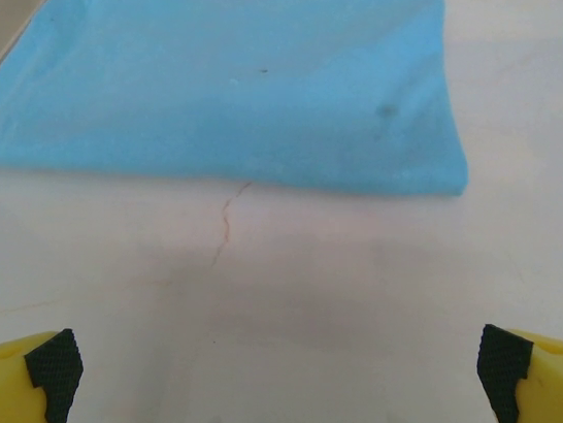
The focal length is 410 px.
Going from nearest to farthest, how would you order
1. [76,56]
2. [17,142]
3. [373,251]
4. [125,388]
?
[125,388] → [373,251] → [17,142] → [76,56]

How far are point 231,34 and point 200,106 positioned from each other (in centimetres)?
7.3

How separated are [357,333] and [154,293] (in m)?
0.09

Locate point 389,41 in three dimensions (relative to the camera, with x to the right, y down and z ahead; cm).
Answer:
(6.9, -10.8, 25.7)

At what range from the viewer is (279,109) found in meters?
0.23

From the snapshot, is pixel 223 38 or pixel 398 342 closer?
pixel 398 342

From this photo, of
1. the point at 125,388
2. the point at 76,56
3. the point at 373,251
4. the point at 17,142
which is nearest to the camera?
the point at 125,388

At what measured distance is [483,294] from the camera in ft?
0.56

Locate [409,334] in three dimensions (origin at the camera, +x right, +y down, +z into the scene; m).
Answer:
(0.052, 0.050, 0.166)

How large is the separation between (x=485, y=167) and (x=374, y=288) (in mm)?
89

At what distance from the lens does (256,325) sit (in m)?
0.17

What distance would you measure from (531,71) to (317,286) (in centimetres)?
18.8

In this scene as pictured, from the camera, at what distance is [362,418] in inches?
5.93

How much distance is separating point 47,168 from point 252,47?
0.15 metres

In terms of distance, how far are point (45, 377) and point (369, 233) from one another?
144mm

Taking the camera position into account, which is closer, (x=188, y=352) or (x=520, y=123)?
(x=188, y=352)

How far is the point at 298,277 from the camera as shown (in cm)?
18.4

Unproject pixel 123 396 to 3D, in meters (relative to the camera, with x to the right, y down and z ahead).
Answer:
(-0.063, 0.074, 0.161)

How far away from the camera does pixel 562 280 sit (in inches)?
6.81

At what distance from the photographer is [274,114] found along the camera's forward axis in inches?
8.88

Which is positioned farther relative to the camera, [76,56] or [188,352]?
[76,56]

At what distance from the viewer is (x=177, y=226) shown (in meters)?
0.20

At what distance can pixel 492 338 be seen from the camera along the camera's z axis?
0.298 feet
